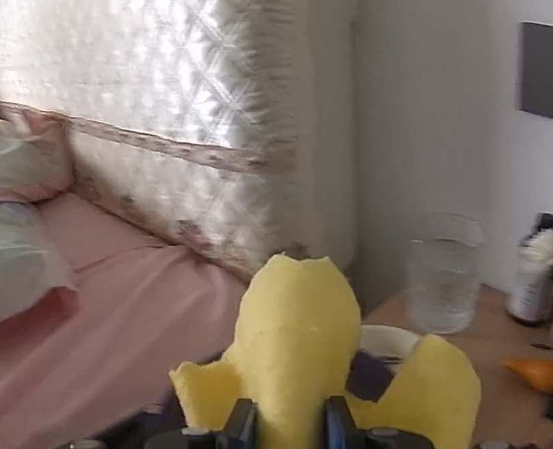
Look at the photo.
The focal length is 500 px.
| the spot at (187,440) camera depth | 90 millimetres |
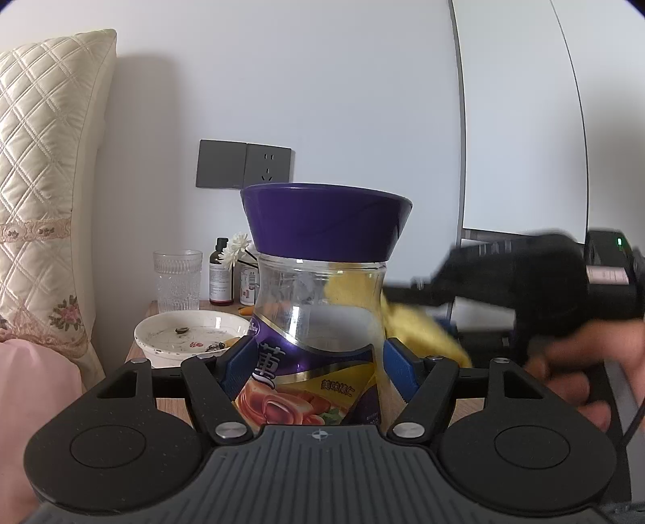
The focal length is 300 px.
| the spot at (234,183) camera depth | 509 millimetres |
